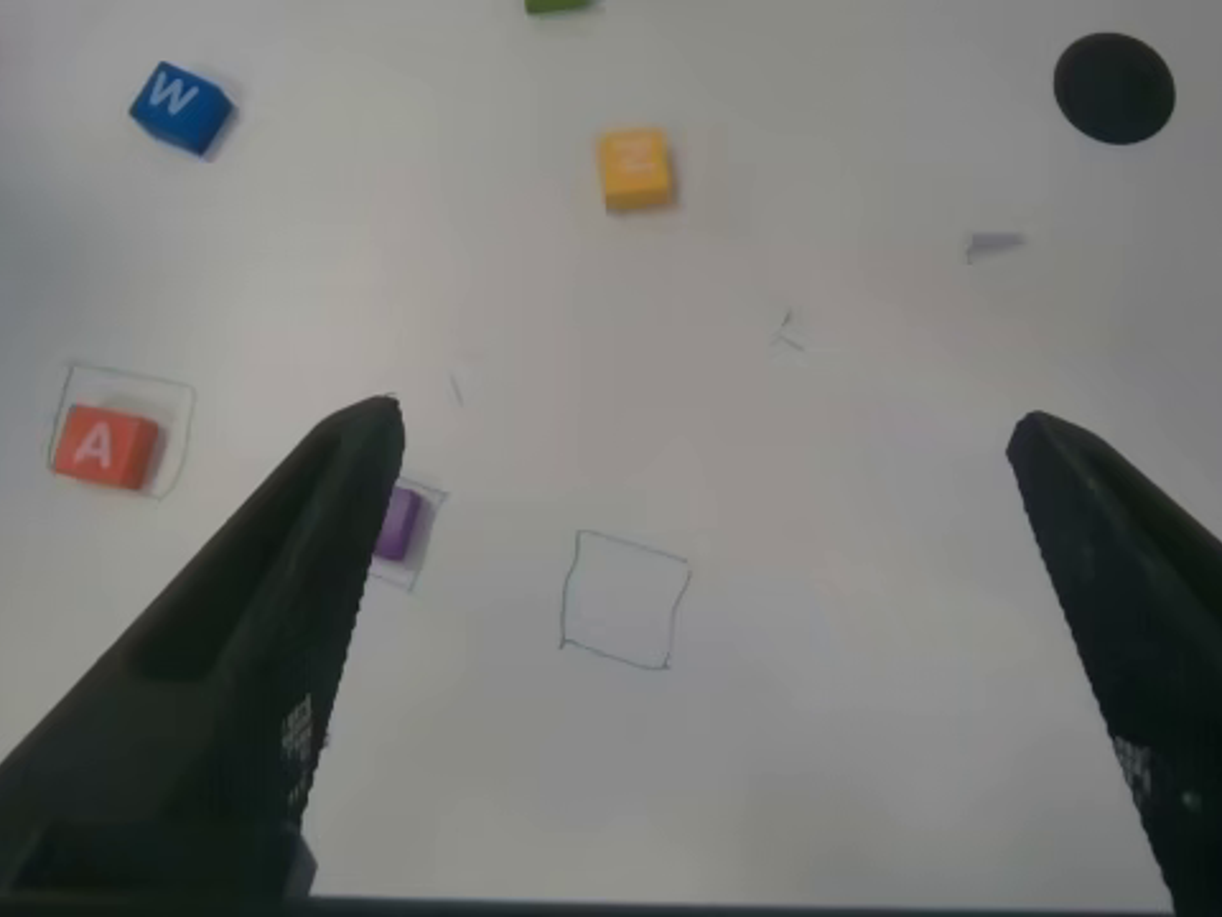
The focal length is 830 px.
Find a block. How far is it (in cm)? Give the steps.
Pixel: (179, 110)
Edge pixels: (163, 139), (200, 78)
Size in the image = √((200 − 163)² + (139 − 78)²) = 71 px
Real size ≈ 3.2 cm
Distance from the camera = focal length × real size ÷ size in the image = 830 × 3.2 ÷ 71 = 37.4 cm
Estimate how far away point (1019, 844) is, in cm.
33.6
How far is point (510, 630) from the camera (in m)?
0.344
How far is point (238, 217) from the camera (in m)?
0.369
